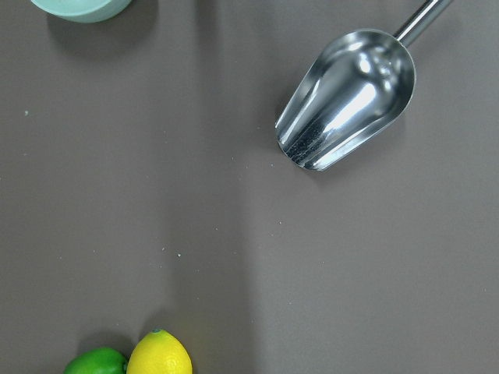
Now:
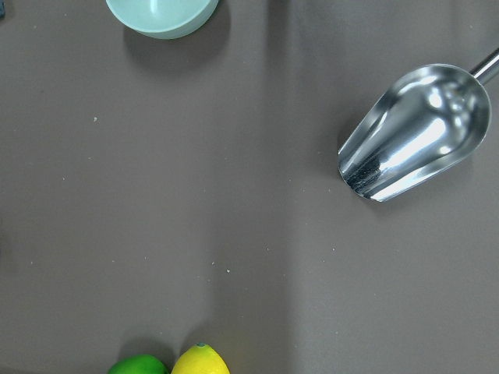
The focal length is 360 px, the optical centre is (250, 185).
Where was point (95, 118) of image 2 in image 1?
[26, 112]
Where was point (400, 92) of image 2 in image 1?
[330, 59]
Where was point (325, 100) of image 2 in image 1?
[260, 74]
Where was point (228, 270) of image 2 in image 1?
[179, 254]
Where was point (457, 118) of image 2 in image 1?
[386, 82]
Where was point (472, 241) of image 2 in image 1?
[410, 200]
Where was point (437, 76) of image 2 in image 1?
[363, 42]
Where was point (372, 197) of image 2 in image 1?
[312, 167]
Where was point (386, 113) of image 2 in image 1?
[319, 81]
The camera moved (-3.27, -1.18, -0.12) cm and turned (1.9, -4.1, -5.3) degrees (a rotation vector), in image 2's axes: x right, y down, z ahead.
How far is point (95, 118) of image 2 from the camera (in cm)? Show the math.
Same point in image 1: (26, 112)
Lens distortion: small
Without the rotation = (26, 112) rotated by (-1.9, 4.1, 5.3) degrees = (68, 109)
Disparity in x = 68 - 95 = -27 px
Pixels from centre = 68 - 250 = -182 px
Depth = (focal length * move right - pixels from centre * move ahead) / disparity = (360 * (-3.27) - (-182) * (-0.12)) / (-27) = (-1177.2 - 21.84) / (-27) = -1199.04 / (-27) = 44.4 cm
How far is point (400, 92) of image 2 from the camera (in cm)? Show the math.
Same point in image 1: (330, 59)
Lens distortion: small
Without the rotation = (330, 59) rotated by (-1.9, 4.1, 5.3) degrees = (367, 79)
Disparity in x = 367 - 400 = -33 px
Pixels from centre = 367 - 250 = 117 px
Depth = (focal length * move right - pixels from centre * move ahead) / disparity = (360 * (-3.27) - 117 * (-0.12)) / (-33) = (-1177.2 - (-14.04)) / (-33) = -1163.16 / (-33) = 35.2 cm
